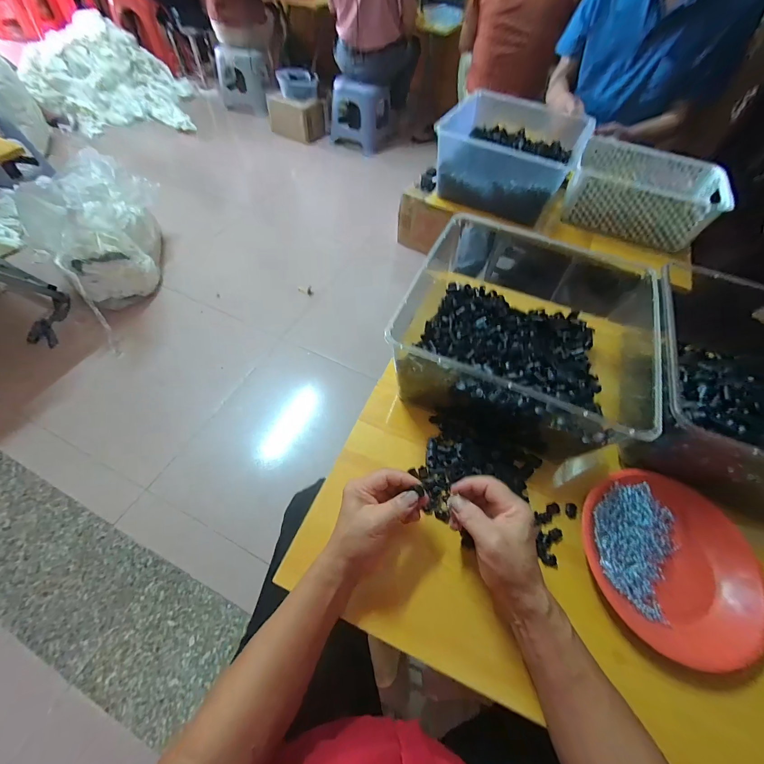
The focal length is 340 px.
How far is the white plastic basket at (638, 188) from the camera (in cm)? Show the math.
Edge pixels: (578, 172), (731, 210)
Physical span ~ 35.9 cm
Apparent span = sqrt((731 - 578)**2 + (210 - 172)**2) = 158 px
Depth = focal length * physical span / apparent span = 340 * 35.9 / 158 = 77.3 cm
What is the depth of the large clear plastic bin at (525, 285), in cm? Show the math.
Edge pixels: (385, 330), (662, 422)
Physical span ~ 41.3 cm
Apparent span = sqrt((662 - 385)**2 + (422 - 330)**2) = 292 px
Depth = focal length * physical span / apparent span = 340 * 41.3 / 292 = 48.1 cm
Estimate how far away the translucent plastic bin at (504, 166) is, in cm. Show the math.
Edge pixels: (435, 126), (578, 171)
Physical span ~ 35.6 cm
Apparent span = sqrt((578 - 435)**2 + (171 - 126)**2) = 150 px
Depth = focal length * physical span / apparent span = 340 * 35.6 / 150 = 80.7 cm
